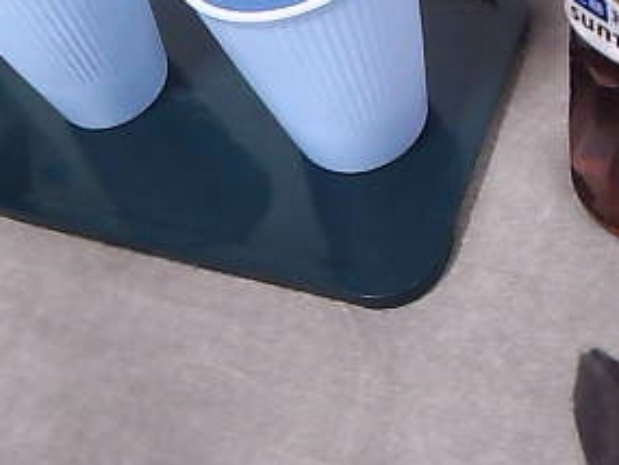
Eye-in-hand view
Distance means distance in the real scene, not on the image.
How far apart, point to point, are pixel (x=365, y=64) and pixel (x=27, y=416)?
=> 18.8 centimeters
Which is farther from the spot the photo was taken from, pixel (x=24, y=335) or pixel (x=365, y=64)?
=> pixel (x=24, y=335)
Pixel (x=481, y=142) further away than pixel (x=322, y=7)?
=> yes
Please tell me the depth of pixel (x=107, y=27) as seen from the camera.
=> 38.9 centimeters
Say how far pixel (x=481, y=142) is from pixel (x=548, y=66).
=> 4.7 centimeters
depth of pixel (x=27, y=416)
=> 37.9 centimeters
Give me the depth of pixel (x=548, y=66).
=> 40.0 centimeters
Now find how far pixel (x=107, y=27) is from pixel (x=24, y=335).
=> 13.1 centimeters
